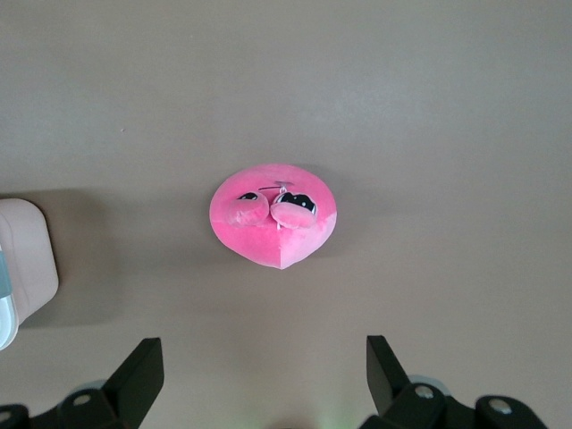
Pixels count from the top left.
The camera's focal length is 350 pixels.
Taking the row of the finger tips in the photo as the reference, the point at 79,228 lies above it.
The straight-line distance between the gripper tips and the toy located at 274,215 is 0.260 meters.
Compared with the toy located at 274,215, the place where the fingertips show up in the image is lower.
